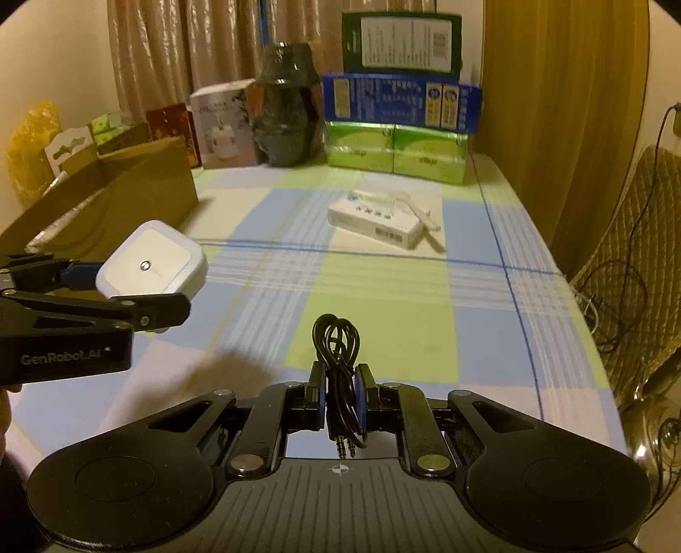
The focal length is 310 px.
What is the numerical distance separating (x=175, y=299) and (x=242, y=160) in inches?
22.04

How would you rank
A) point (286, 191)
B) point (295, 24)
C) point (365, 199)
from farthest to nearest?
point (295, 24) → point (286, 191) → point (365, 199)

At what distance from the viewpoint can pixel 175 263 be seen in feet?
0.589

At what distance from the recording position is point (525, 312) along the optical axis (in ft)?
0.978

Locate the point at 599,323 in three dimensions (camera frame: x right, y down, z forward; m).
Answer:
(0.674, 0.073, 0.618)

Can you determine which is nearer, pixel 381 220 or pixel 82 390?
pixel 82 390

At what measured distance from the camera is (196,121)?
55.9cm

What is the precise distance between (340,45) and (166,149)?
1.248 meters

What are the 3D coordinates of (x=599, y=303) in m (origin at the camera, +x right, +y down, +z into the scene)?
(0.684, 0.019, 0.630)

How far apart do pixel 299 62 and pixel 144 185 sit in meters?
0.345

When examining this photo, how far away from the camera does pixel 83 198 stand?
16.70 inches

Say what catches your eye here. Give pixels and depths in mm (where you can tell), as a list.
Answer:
- open cardboard box [128, 187]: 318 mm
- coiled black audio cable [336, 340]

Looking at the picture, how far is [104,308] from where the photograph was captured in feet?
0.357

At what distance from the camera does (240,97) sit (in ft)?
1.706

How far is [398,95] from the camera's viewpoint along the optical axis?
460 millimetres

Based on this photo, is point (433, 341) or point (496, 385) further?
point (433, 341)

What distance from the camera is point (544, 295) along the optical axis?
31.7cm

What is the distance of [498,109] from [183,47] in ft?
5.121
